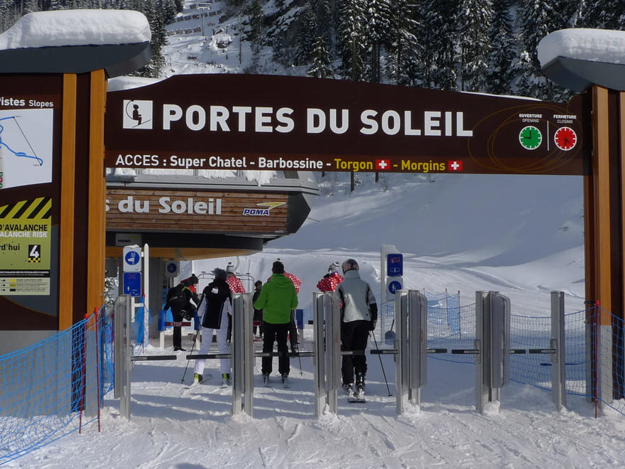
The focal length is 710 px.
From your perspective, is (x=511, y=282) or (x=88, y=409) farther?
(x=511, y=282)

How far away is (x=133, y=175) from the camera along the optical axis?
1402 centimetres

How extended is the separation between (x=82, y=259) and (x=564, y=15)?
44.1 m

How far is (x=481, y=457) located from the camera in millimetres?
5534

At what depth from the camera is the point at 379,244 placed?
40672mm

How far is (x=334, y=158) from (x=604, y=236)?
300 cm

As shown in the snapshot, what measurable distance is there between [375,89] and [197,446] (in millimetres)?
4088

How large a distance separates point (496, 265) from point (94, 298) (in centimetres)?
2969

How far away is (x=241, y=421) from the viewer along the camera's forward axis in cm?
682

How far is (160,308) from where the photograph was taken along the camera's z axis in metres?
17.5

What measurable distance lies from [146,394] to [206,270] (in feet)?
87.1

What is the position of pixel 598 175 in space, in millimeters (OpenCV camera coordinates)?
(3064, -628, 7546)

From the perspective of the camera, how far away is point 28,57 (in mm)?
7066

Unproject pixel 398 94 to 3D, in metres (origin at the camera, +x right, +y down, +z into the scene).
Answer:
(0.93, -1.52, 7.67)

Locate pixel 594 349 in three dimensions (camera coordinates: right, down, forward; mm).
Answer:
(2974, 1211, 7437)

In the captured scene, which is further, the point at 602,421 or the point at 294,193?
the point at 294,193

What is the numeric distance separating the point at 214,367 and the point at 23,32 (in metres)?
5.57

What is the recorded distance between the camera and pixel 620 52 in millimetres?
7487

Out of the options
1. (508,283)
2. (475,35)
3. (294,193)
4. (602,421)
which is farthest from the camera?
(475,35)

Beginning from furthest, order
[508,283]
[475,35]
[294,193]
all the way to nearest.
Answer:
[475,35], [508,283], [294,193]

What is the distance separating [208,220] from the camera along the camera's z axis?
47.2 feet

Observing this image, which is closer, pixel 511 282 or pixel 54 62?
pixel 54 62

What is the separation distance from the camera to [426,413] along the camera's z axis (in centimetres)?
707
